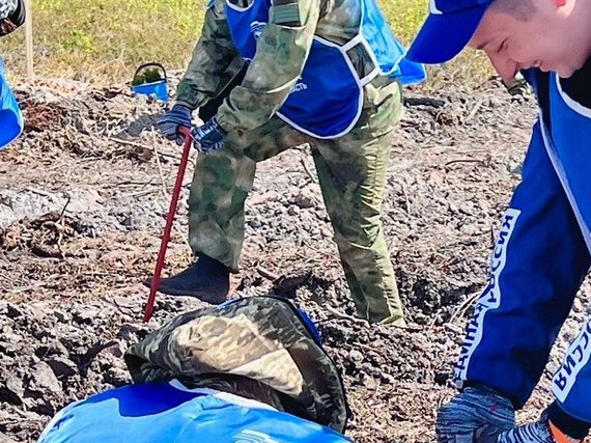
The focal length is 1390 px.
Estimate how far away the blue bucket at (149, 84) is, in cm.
567.6
